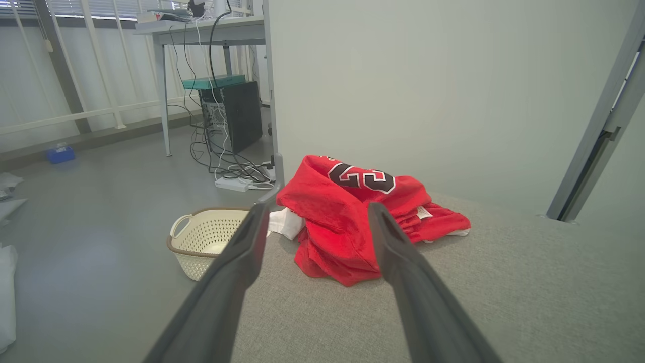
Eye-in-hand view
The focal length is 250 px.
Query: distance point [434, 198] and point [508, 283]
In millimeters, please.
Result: About 241 millimeters
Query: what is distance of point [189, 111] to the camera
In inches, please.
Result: About 106.2 inches
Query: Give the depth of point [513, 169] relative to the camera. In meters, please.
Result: About 0.695 meters
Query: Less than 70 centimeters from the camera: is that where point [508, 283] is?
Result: Yes
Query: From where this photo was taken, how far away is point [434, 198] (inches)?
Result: About 20.5 inches
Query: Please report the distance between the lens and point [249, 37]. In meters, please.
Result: About 1.037 meters
